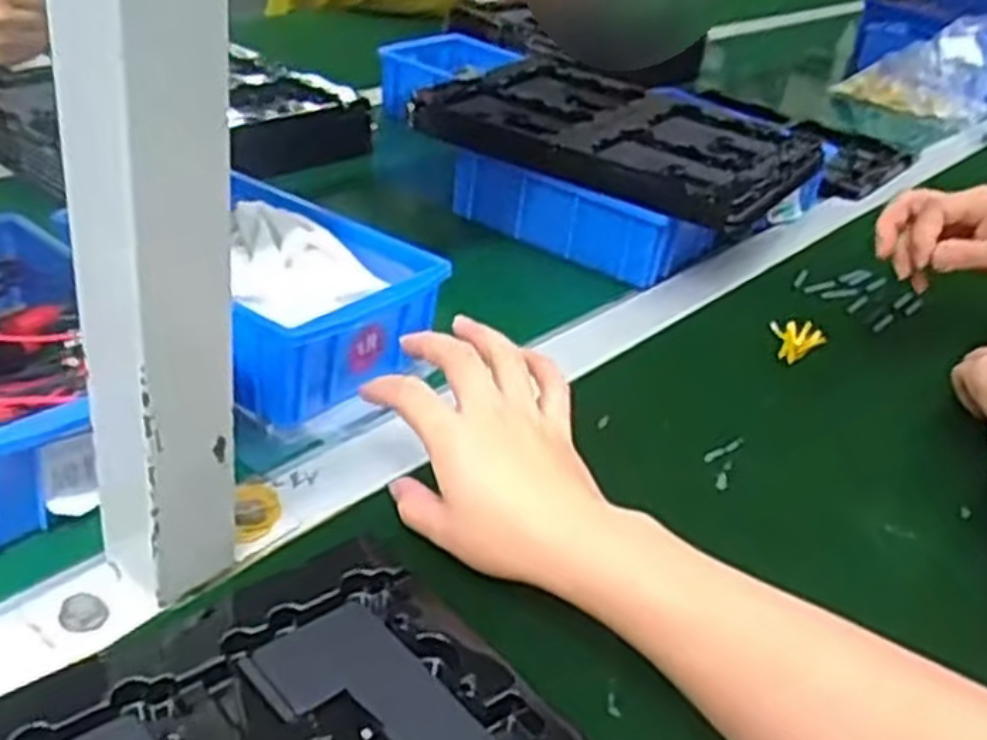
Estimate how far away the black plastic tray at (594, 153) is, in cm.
82.6
